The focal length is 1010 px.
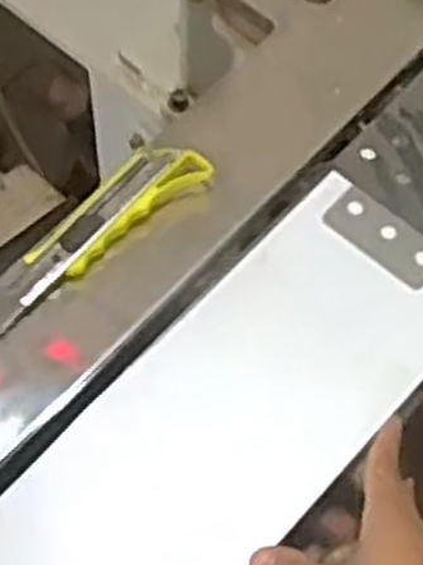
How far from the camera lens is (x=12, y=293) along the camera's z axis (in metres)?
0.631

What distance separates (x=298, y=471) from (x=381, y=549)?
0.089 metres

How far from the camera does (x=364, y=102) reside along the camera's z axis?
2.359 feet

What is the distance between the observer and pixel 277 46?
28.96 inches

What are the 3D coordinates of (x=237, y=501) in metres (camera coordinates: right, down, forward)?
(0.015, 0.132, 0.606)

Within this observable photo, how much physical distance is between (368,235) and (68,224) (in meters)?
0.198

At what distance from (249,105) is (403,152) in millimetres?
121

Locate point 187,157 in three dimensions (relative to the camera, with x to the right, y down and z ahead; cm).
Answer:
(-1.6, -8.1, 66.6)

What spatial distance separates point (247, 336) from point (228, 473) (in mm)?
88

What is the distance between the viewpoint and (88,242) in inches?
25.30

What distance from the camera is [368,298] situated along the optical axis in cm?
65.1

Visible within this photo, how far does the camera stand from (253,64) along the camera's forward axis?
2.392 ft

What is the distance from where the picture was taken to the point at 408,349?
0.634 m

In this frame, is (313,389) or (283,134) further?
(283,134)

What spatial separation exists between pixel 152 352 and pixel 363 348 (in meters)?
0.132

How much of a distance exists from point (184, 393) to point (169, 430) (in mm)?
25

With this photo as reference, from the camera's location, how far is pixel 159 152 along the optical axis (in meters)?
0.663

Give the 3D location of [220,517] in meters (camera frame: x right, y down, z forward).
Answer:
(0.005, 0.141, 0.602)

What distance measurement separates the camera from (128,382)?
24.80 inches
